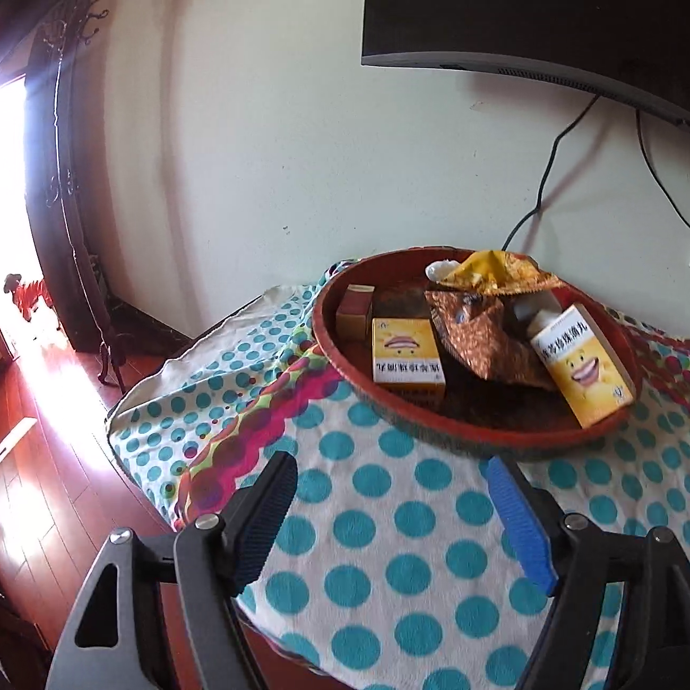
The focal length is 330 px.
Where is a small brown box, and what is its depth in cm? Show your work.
Position in the image: (357, 303)
Edge pixels: (336, 310), (371, 314)
Apparent size = √((371 - 336)² + (314 - 310)²) = 35 px
Physical size ≈ 3.2 cm
Distance = focal length · physical size / apparent size = 330 · 3.2 / 35 = 30.2 cm
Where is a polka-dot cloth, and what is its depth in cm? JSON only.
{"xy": [392, 578], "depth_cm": 15.0}
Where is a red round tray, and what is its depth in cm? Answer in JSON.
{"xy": [466, 427], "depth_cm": 18.6}
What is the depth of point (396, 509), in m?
0.184
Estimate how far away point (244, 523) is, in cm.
7.2
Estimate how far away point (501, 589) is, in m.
0.143
